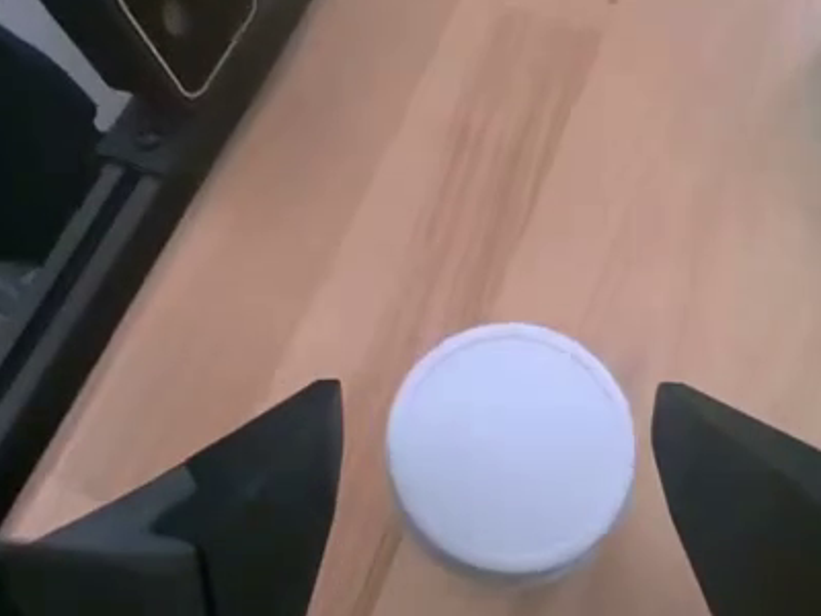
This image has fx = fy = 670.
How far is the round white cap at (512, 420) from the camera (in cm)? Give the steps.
Physical size: about 3.6 cm
Endpoints: (512, 325), (512, 578)
Size in pixels = 578 - 325 = 253 px
Depth = focal length * physical size / size in pixels = 670 * 3.6 / 253 = 9.5 cm
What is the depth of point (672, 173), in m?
0.189
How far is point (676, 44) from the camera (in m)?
0.206
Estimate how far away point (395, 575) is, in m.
0.156
